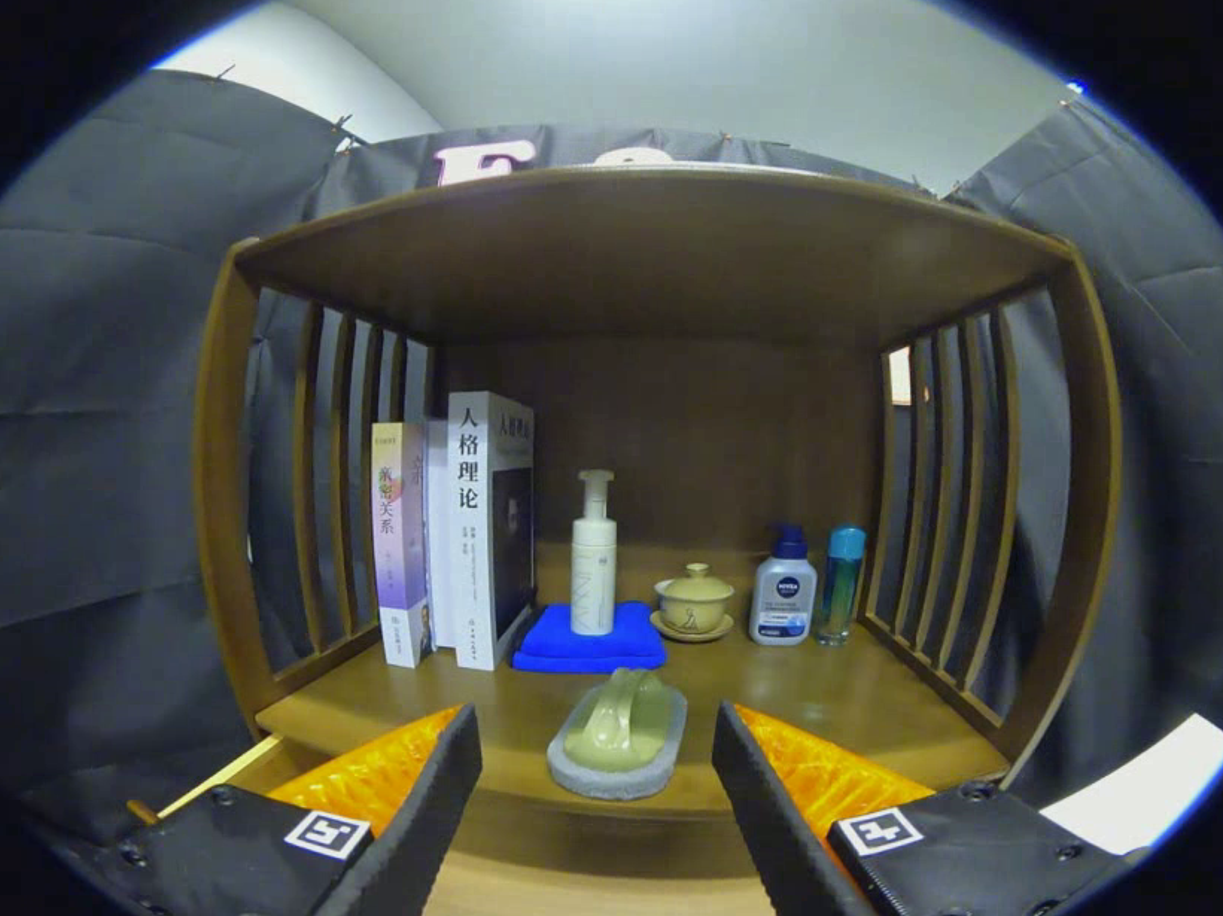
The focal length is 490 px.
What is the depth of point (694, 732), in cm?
30.6
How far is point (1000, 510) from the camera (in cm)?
26.2
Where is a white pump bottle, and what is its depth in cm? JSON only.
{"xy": [593, 554], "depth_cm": 45.4}
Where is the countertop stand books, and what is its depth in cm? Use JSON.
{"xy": [474, 532], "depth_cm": 38.3}
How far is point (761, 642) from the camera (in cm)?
46.3
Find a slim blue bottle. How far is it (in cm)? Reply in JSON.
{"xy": [839, 581], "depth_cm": 44.3}
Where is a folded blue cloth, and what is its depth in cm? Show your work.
Position in the image: (590, 645)
Edges: (524, 641), (661, 635)
Size in pixels = √((661 - 524)² + (641 - 635)²) = 137 px
Actual size ≈ 12.2 cm
Depth = focal length · actual size / size in pixels = 490 · 12.2 / 137 = 43.6 cm
